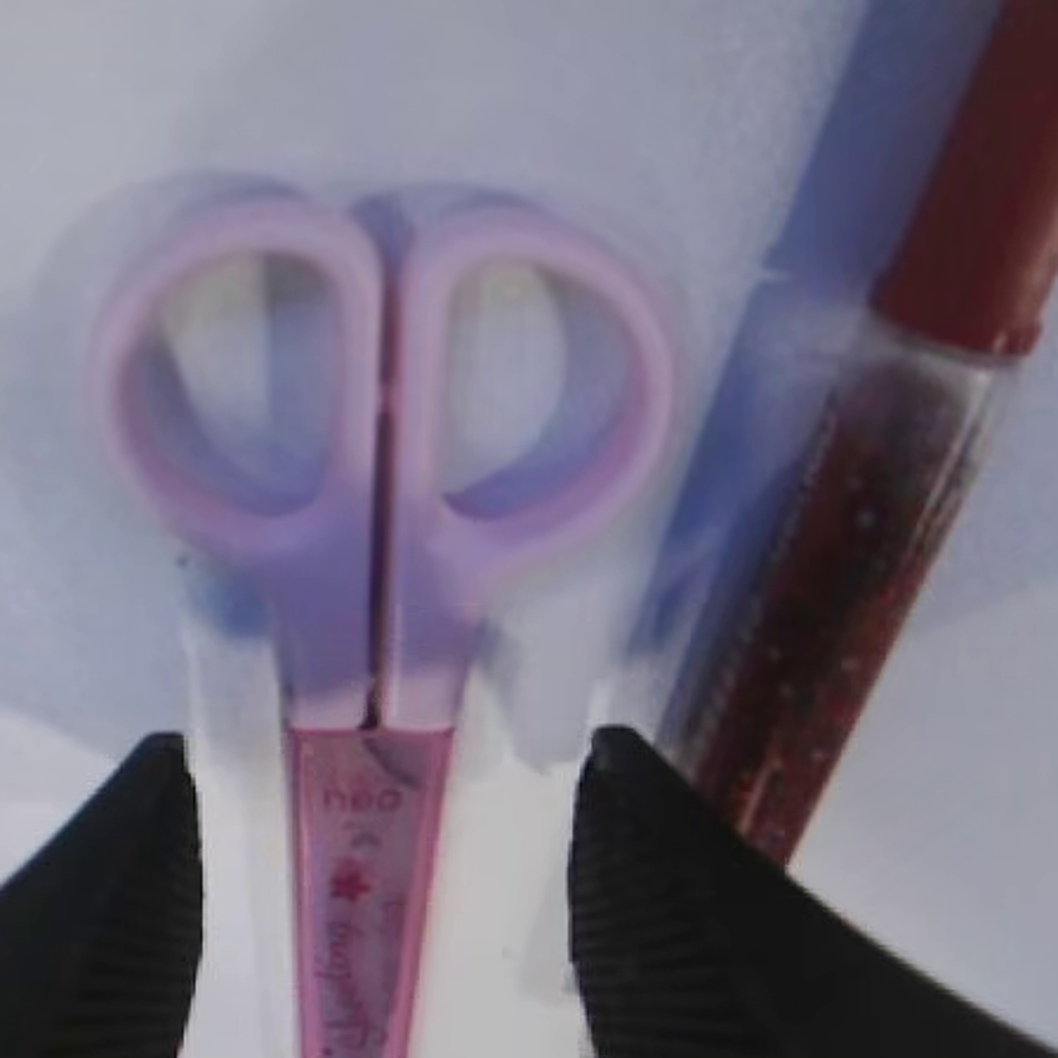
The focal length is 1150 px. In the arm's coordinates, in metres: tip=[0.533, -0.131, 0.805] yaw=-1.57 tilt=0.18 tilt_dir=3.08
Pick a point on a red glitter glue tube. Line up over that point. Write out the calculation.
Red glitter glue tube: pixel (957, 305)
Going straight down, the gripper lands at: (381, 747)
Error right in the image: about 0.047 m
Error up in the image: about 0.050 m
Image right, in the arm's axes = (cos(yaw), sin(yaw)) = (cos(-1.57), sin(-1.57)) = (0.001, -1.000)
Image up, in the arm's axes = (-sin(yaw), cos(yaw)) = (1.000, 0.001)
Move = error right * image right + error up * image up = 0.047 * (0.001, -1.000) + 0.050 * (1.000, 0.001) = (0.050, -0.047) m
Target = tip + move = (0.533, -0.131) + (0.050, -0.047) = (0.583, -0.178) m
Distance to move = sqrt(0.050^2 + (-0.047)^2) = 0.069 m
Lined up before moving (within 0.02 m)? 0.069 >= 0.02, so no
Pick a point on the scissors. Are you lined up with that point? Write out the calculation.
Scissors: pixel (375, 571)
Going straight down, the gripper lands at: (381, 747)
Error right in the image: about -0.001 m
Error up in the image: about 0.020 m
Image right, in the arm's axes = (cos(yaw), sin(yaw)) = (cos(-1.57), sin(-1.57)) = (0.001, -1.000)
Image up, in the arm's axes = (-sin(yaw), cos(yaw)) = (1.000, 0.001)
Move = error right * image right + error up * image up = -0.001 * (0.001, -1.000) + 0.020 * (1.000, 0.001) = (0.020, 0.001) m
Target = tip + move = (0.533, -0.131) + (0.020, 0.001) = (0.553, -0.130) m
Distance to move = sqrt(0.020^2 + 0.001^2) = 0.02002 m
Lined up (within 0.02 m)? 0.02002 >= 0.02, so no
